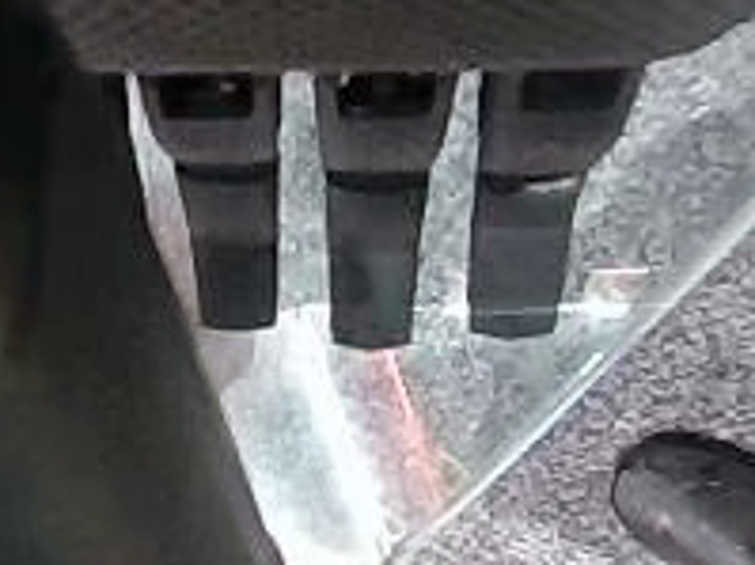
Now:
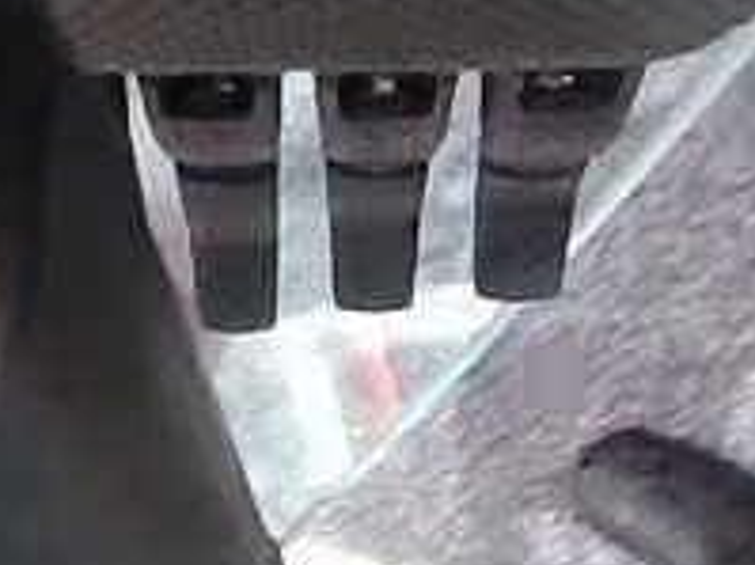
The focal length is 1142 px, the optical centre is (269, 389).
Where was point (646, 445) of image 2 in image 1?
[688, 448]
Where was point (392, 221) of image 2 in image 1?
on the gripper
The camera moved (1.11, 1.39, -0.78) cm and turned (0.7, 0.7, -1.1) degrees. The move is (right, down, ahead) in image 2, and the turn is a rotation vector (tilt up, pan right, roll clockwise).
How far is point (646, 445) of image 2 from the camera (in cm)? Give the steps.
In image 1: (688, 448)
Lens distortion: small
With the camera's turn undone = (688, 448) rotated by (-0.7, -0.7, 1.1) degrees = (671, 470)
Parallax in x = 671 - 646 = 25 px
Pixels from centre = 671 - 269 = 402 px
Depth = (focal length * move right - pixels from centre * move ahead) / parallax = (1142 * 1.11 - 402 * (-0.78)) / 25 = (1267.62 - (-313.56)) / 25 = 1581.18 / 25 = 63.2 cm
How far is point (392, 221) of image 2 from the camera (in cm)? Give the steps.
In image 1: it moves with the camera, so can't triangulate
Depth ≈ 15.8 cm
